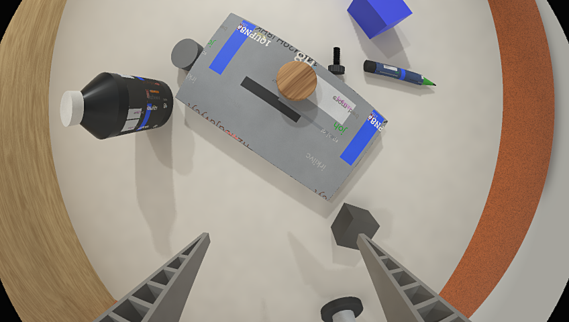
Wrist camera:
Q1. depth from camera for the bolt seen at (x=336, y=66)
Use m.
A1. 0.185 m

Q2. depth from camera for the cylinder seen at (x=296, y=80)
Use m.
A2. 0.165 m

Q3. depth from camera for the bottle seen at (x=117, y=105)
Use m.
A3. 0.119 m

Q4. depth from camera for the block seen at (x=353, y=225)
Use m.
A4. 0.208 m

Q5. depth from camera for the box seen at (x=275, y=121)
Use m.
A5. 0.194 m

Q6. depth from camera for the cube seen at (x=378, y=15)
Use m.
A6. 0.143 m

